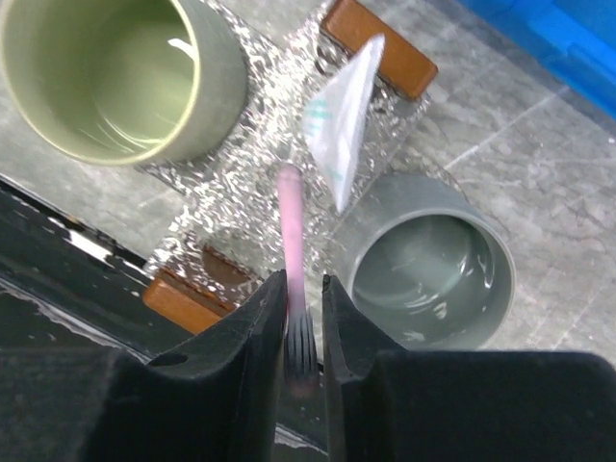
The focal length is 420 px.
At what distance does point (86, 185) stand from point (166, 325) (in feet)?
0.387

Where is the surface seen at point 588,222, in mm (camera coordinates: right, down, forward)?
(204, -6, 296)

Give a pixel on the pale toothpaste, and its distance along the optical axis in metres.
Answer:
(342, 120), 0.127 metres

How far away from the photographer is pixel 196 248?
23.8 cm

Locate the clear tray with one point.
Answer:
(220, 197)

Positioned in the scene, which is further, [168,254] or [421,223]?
[421,223]

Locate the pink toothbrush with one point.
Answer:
(293, 226)

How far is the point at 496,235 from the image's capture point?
20.7 cm

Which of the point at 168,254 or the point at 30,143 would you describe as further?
the point at 30,143

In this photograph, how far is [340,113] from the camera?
0.426 feet

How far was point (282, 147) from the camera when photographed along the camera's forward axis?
0.722 feet

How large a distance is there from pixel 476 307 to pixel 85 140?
9.36 inches

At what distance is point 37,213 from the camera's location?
0.300 m

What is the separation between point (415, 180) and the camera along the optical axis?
0.260 meters

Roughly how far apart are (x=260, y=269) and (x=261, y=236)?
0.194ft

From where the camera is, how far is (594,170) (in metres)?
0.285

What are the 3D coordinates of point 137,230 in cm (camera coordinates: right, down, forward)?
(-12.3, 0.0, 30.3)

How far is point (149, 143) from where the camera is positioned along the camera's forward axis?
0.282m

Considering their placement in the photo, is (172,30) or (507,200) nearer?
(172,30)

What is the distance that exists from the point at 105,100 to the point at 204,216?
0.370 ft
